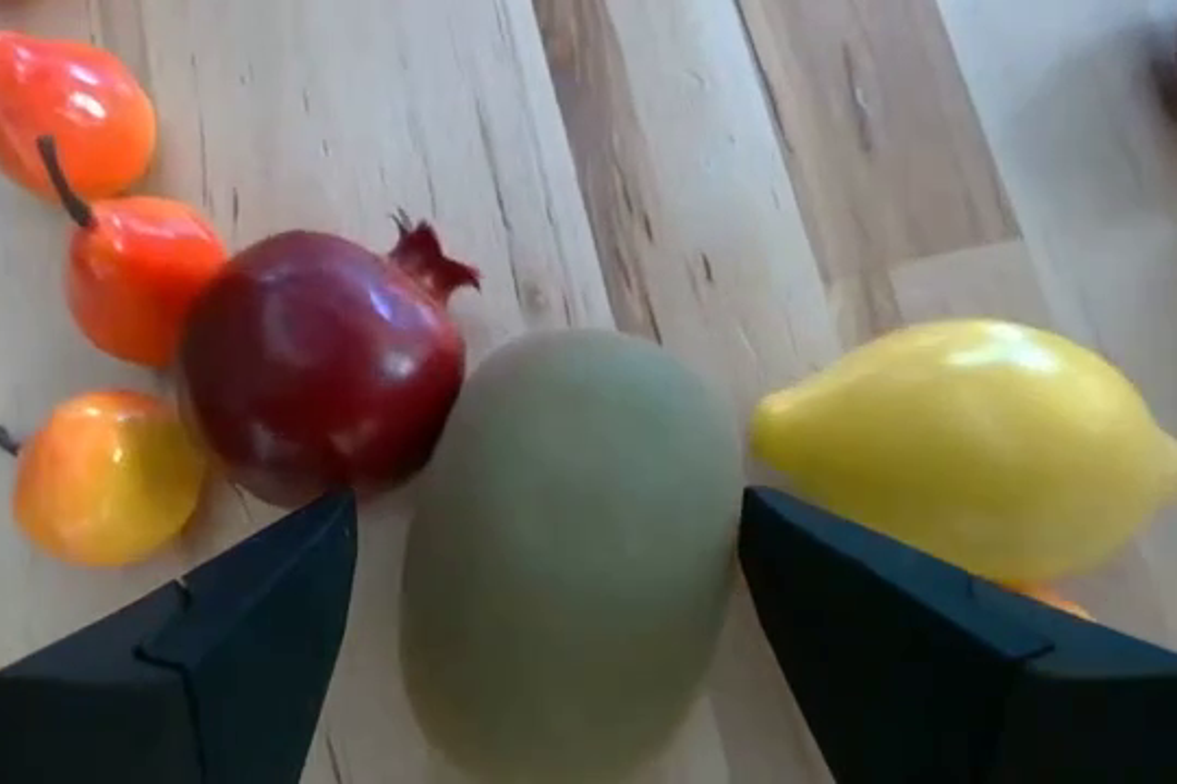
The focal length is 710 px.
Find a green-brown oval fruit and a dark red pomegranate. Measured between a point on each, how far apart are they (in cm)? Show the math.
Green-brown oval fruit: pixel (569, 543), depth ≈ 9.9 cm
Dark red pomegranate: pixel (319, 358), depth ≈ 10.8 cm
Gap in the image plane ≈ 4.6 cm
Depth gap = 10.8 − 9.9 = 0.9 cm
Total distance = √(gap in the image plane² + depth gap²) = √(4.6² + 0.9²) = 4.7 cm
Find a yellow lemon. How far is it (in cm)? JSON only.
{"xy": [962, 445], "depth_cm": 10.9}
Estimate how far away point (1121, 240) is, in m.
0.148
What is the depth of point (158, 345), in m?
0.131
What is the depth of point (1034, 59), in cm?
15.5
